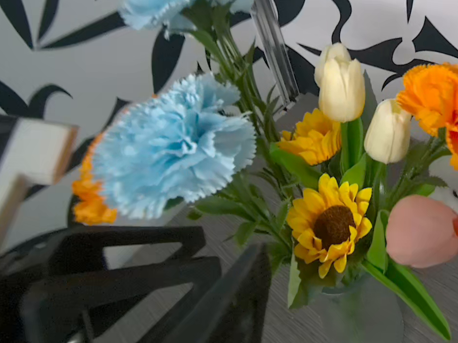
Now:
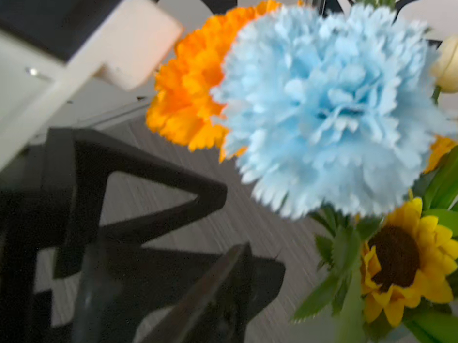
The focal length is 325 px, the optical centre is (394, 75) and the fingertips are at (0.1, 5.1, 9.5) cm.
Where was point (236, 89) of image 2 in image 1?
[103, 170]
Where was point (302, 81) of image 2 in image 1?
[132, 144]
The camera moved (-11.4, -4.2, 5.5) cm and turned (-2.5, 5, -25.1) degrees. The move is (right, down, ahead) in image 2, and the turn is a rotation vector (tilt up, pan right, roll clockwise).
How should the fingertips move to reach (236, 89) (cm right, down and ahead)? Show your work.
Same point in image 1: (103, 170)
Lens distortion: small
Without the rotation = (103, 170) rotated by (2.5, -5, 25.1) degrees = (38, 13)
Shift in x = 38 − 236 = -198 px
Pixels from centre = 38 − 394 = -356 px
Depth = (focal length × move right − pixels from centre × move ahead) / shift = (325 × (-11.4) − (-356) × 5.5) / (-198) = (-3705 − (-1958)) / (-198) = -1747 / (-198) = 8.8 cm
Right of the camera = (x − centre x) × depth / focal length = (236 − 394) × 8.8 / 325 = -4.3 cm
Down from the camera = (y − centre y) × depth / focal length = (89 − 75) × 8.8 / 325 = 0.4 cm
From the fingertips = (right, down, depth) − fingertips = (-4.3, 0.4, 8.8) − (0.1, 5.1, 9.5) = (-4.4, -4.7, -0.7) cm
Is that point where the fingertips would close? no
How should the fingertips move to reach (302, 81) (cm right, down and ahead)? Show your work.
Same point in image 1: (132, 144)
Lens distortion: small
Without the rotation = (132, 144) rotated by (2.5, -5, 25.1) degrees = (80, 2)
Shift in x = 80 − 302 = -222 px
Pixels from centre = 80 − 394 = -314 px
Depth = (focal length × move right − pixels from centre × move ahead) / shift = (325 × (-11.4) − (-314) × 5.5) / (-222) = (-3705 − (-1727)) / (-222) = -1978 / (-222) = 8.9 cm
Right of the camera = (x − centre x) × depth / focal length = (302 − 394) × 8.9 / 325 = -2.5 cm
Down from the camera = (y − centre y) × depth / focal length = (81 − 75) × 8.9 / 325 = 0.2 cm
From the fingertips = (right, down, depth) − fingertips = (-2.5, 0.2, 8.9) − (0.1, 5.1, 9.5) = (-2.6, -4.9, -0.6) cm
Is that point where the fingertips would close? no
